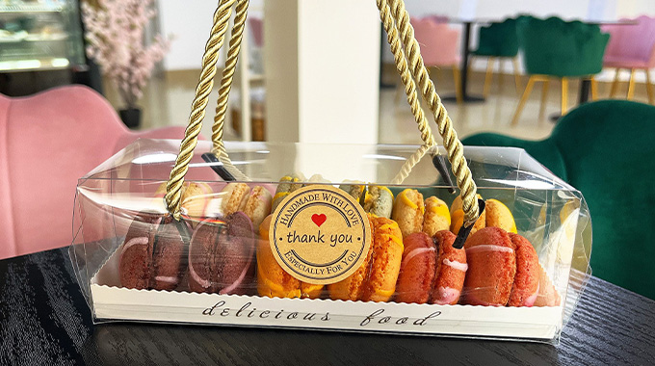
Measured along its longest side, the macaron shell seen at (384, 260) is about 4.3 centimetres.
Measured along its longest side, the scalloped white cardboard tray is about 24.7 centimetres.
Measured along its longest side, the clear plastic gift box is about 27.6 centimetres.
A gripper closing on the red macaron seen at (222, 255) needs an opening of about 4.4 centimetres.
